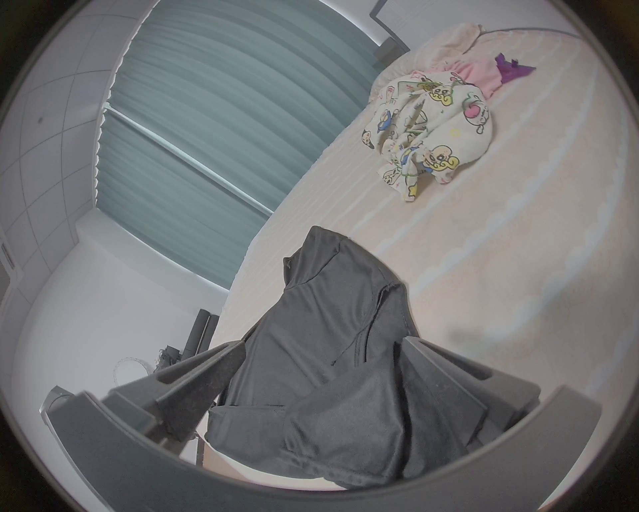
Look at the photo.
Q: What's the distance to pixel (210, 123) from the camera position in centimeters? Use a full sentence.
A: The estimated depth of pixel (210, 123) from the camera is 110 centimetres.
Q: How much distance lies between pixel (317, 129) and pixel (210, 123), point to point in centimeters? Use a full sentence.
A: The actual distance between pixel (317, 129) and pixel (210, 123) is close to 94 centimetres.
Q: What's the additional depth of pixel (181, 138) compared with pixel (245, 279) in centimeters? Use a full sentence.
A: Measured from the camera, pixel (181, 138) sits behind pixel (245, 279) by 27 centimetres.
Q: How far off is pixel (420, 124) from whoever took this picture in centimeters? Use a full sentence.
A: From the lens, pixel (420, 124) is about 20 centimetres away.
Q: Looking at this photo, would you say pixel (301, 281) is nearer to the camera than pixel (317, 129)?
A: yes
